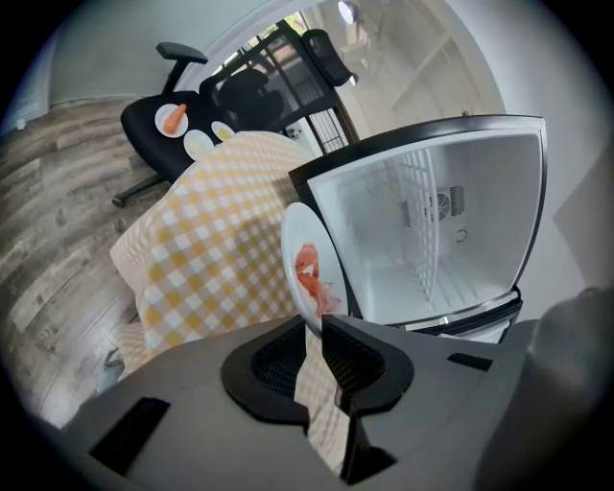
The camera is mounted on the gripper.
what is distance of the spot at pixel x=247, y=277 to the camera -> 13.8 centimeters
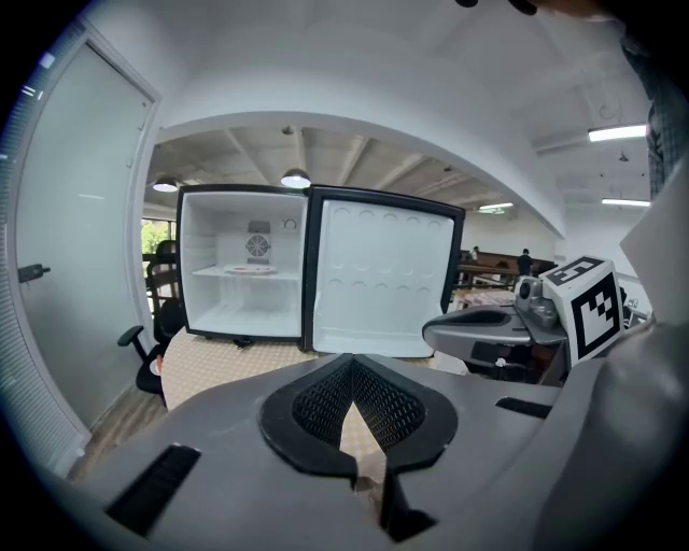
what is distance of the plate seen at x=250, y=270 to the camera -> 46.2 centimeters
